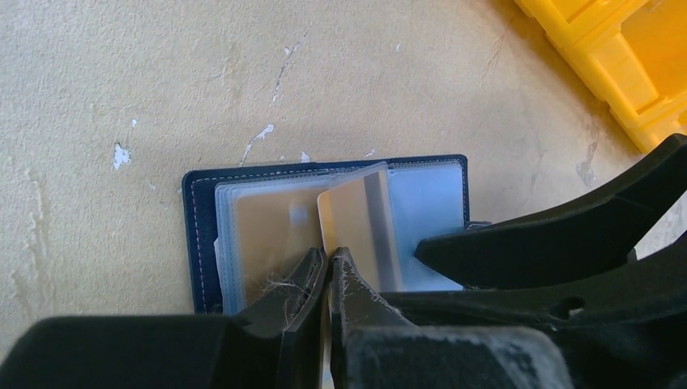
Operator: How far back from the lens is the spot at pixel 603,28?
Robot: 0.212m
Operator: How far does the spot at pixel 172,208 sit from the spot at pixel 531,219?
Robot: 0.152m
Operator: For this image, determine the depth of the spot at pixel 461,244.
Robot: 0.175m
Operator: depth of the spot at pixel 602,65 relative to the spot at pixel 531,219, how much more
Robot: 0.076m
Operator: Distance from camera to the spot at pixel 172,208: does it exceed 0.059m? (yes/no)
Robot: yes
